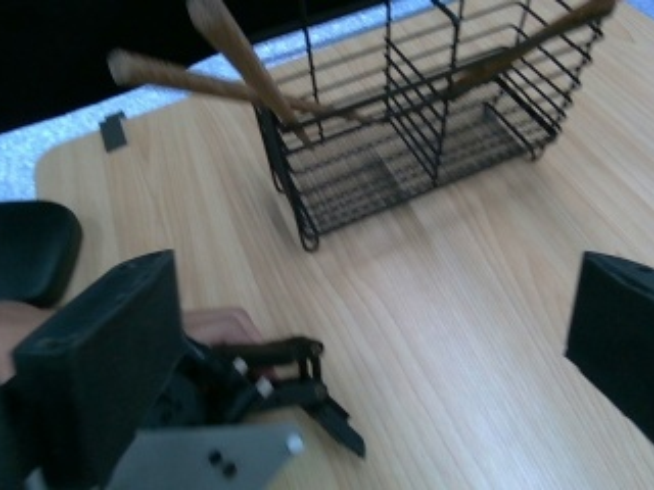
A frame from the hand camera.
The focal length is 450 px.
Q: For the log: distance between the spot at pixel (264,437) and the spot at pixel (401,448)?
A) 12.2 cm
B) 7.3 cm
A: A
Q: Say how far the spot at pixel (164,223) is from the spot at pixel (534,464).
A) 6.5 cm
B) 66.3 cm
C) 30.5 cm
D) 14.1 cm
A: C
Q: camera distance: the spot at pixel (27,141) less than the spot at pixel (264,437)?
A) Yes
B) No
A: B
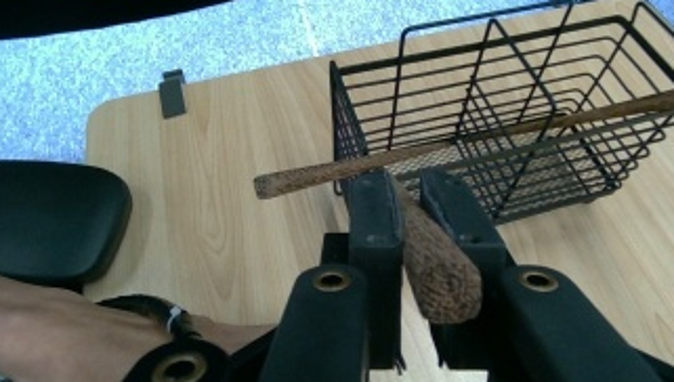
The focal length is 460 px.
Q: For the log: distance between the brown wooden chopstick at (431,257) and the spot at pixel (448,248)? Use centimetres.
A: 0.4 cm.
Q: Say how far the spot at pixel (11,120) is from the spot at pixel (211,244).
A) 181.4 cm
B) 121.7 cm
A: B
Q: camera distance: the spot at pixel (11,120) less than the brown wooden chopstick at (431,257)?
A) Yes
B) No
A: B
